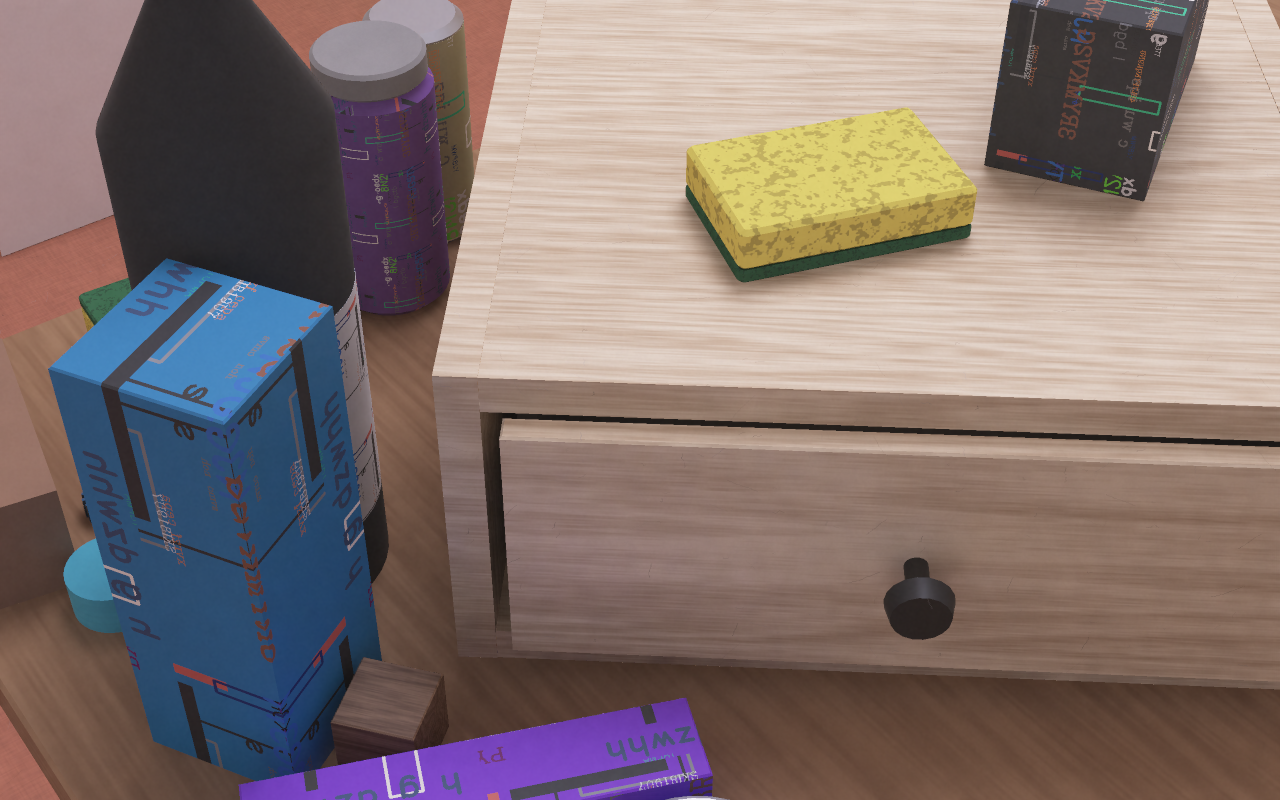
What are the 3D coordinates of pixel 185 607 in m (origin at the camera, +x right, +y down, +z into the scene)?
(-0.169, 0.077, 0.652)

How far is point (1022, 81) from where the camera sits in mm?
734

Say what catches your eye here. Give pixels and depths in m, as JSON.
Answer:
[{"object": "sponge", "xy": [828, 193], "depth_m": 0.706}, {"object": "box", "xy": [225, 512], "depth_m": 0.603}]

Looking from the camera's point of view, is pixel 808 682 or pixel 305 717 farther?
pixel 808 682

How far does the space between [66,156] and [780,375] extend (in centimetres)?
159.0

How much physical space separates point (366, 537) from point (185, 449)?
19.4 cm

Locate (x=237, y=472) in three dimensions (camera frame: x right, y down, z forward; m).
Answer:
(-0.135, 0.024, 0.589)

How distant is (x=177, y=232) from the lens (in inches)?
25.17

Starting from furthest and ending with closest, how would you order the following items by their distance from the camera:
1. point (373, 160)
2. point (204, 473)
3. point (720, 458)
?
point (373, 160) → point (720, 458) → point (204, 473)

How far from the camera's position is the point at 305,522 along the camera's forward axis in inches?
25.42

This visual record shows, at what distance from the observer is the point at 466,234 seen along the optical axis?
0.726 metres

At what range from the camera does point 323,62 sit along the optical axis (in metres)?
0.852

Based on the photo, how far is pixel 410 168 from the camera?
2.889 feet

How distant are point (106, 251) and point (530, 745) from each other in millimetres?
1547

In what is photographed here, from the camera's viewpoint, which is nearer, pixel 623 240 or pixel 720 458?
pixel 720 458

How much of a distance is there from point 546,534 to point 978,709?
20.2cm

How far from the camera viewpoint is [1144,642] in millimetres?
719

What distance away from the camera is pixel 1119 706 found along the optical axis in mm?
744
